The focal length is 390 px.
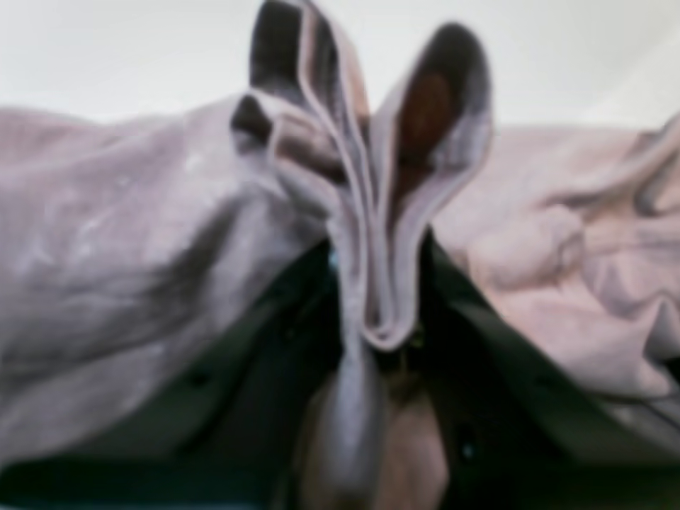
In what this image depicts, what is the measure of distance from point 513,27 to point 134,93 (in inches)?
8.61

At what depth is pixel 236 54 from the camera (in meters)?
0.187

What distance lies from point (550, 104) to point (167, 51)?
0.212 metres

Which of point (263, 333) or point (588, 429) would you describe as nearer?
point (588, 429)

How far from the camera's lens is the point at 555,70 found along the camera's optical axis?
23.4 cm

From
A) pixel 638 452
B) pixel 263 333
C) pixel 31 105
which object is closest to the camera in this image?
pixel 638 452

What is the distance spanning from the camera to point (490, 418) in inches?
2.57

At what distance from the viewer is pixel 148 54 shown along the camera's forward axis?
0.179m

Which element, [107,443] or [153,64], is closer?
[107,443]

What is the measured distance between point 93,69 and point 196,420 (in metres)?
0.178

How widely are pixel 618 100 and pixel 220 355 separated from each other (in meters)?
0.291

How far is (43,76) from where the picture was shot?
0.170m

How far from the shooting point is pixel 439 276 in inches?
3.50

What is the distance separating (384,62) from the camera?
0.677ft

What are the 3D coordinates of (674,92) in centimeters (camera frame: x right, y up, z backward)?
(23.7, 11.5, -25.2)

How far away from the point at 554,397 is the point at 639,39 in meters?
0.323

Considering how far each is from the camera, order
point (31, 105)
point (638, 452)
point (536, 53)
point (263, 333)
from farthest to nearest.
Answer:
1. point (536, 53)
2. point (31, 105)
3. point (263, 333)
4. point (638, 452)

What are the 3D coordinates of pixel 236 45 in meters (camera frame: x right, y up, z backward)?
(-0.048, 0.099, -0.188)

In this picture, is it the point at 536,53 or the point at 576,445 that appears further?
the point at 536,53

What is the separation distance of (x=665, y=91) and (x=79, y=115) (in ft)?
1.148

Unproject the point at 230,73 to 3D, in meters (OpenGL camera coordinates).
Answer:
(-0.050, 0.084, -0.184)

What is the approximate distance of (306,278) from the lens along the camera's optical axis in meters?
0.092

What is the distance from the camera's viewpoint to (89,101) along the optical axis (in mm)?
170
